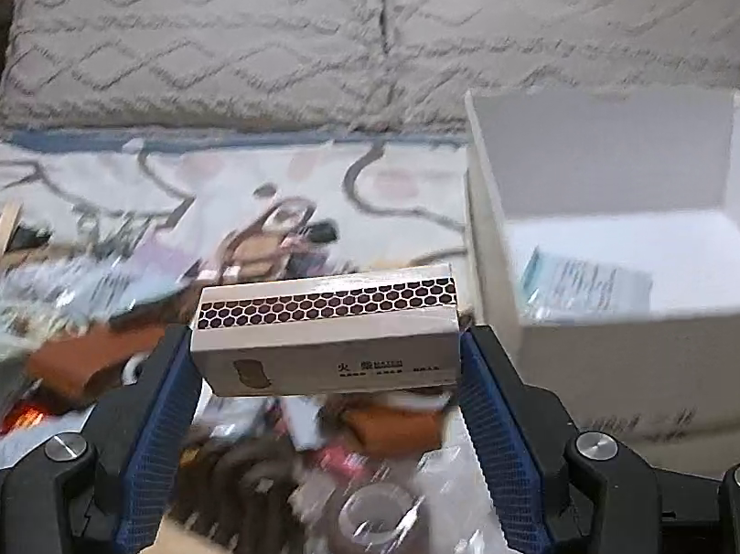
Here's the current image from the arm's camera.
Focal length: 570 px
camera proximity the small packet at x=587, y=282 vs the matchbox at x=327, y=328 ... matchbox
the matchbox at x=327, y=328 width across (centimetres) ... 2.4
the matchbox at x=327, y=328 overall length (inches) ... 2.1
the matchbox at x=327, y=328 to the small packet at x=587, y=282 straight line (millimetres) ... 321
